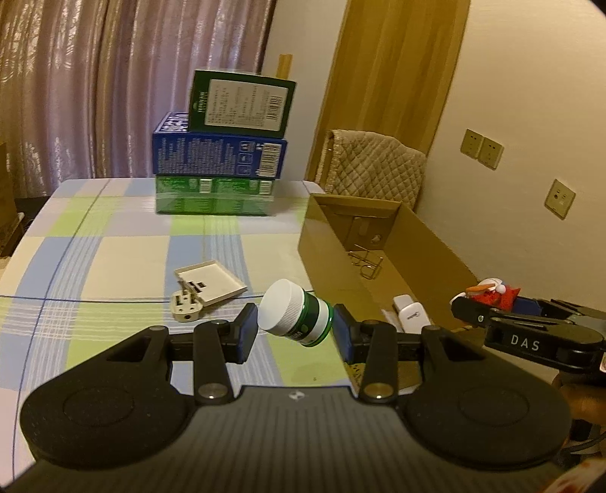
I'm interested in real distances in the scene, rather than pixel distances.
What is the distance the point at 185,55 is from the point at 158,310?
1347mm

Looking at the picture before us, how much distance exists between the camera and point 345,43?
2.160 ft

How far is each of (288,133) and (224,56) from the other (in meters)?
0.69

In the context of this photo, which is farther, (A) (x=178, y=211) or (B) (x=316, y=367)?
(A) (x=178, y=211)

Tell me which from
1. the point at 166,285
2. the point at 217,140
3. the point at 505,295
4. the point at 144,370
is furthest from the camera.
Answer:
the point at 217,140

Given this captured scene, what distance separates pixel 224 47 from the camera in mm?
1181

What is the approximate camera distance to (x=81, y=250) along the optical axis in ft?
1.40

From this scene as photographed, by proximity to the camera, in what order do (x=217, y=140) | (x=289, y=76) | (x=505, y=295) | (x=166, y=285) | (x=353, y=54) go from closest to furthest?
(x=505, y=295), (x=166, y=285), (x=217, y=140), (x=353, y=54), (x=289, y=76)

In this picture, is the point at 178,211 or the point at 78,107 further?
the point at 78,107

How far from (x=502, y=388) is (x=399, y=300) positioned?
0.45 metres

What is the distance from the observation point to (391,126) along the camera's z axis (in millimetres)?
877

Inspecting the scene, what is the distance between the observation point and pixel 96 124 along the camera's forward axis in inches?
43.94

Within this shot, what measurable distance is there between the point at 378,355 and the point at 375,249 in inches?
22.62

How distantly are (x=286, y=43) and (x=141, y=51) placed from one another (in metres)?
0.75

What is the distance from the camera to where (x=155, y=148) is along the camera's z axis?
0.49 m

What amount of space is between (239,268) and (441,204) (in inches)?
32.75

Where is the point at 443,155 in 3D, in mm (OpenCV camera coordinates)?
(559, -327, 946)

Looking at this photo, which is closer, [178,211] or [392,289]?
[392,289]

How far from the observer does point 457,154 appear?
882 millimetres

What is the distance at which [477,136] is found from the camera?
2.602 ft

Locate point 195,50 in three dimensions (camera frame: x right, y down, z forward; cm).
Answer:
(-52.3, -98.0, 114.4)

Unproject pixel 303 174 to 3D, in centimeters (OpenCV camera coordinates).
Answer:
(2.1, -21.7, 90.8)

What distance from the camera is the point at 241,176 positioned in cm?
58.9
